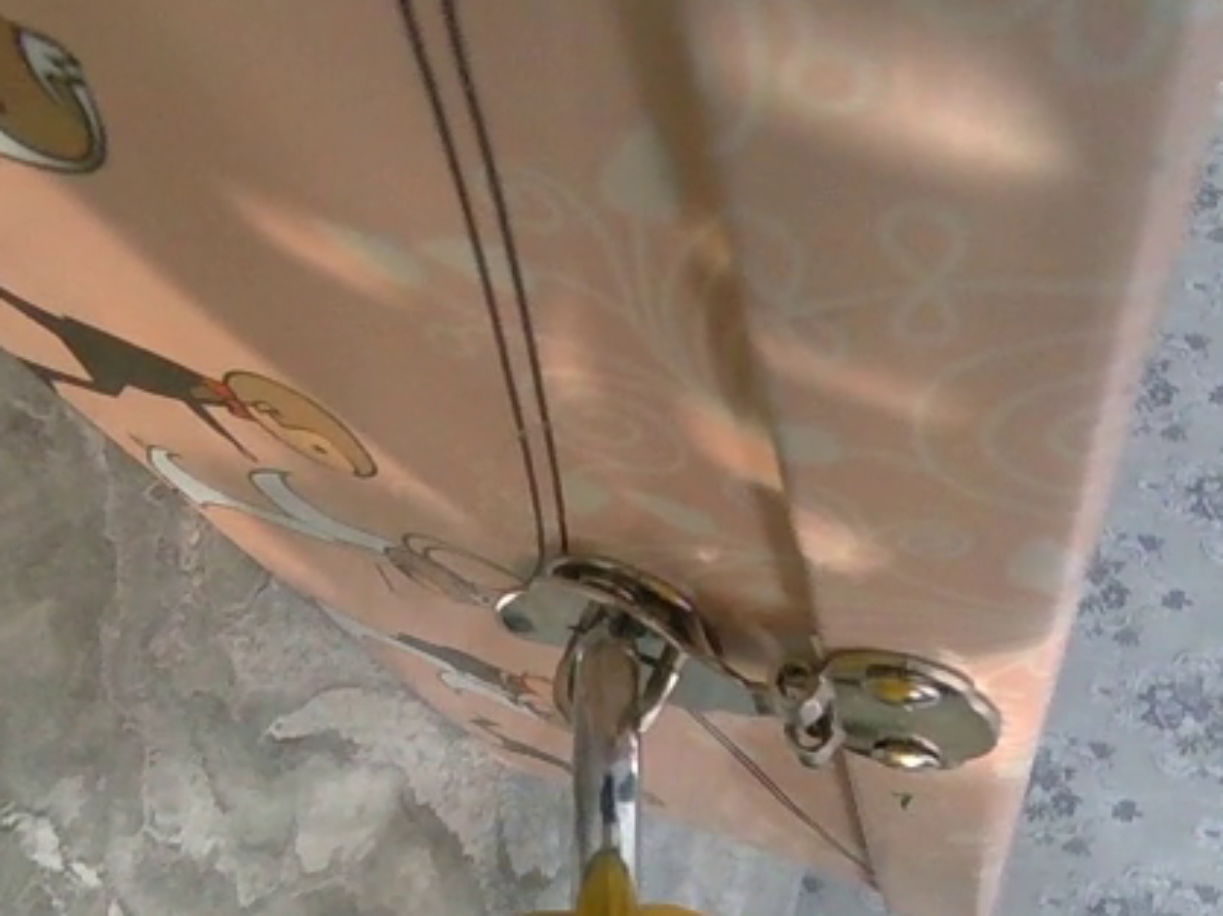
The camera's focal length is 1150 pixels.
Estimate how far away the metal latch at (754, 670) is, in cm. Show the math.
Real span ~ 4.5 cm
Edges: (504, 625), (996, 714)
Span in pixels = sqrt((996 - 504)**2 + (714 - 625)**2) = 500 px
Distance = focal length * real span / span in pixels = 1150 * 4.5 / 500 = 10.3 cm
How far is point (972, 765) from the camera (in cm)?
10.2
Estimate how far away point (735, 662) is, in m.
0.10
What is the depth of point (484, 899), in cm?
21.6
